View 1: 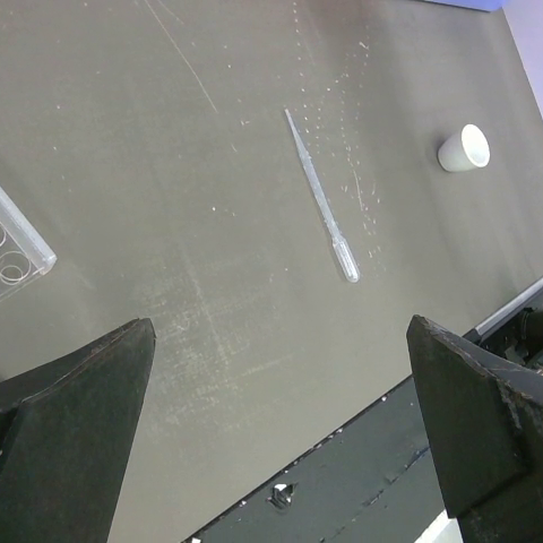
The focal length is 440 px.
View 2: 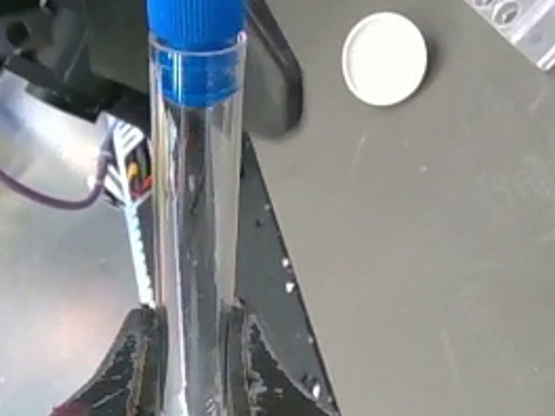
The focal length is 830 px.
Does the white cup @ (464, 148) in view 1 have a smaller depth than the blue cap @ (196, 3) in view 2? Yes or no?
No
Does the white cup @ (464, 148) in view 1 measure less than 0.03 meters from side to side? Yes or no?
No
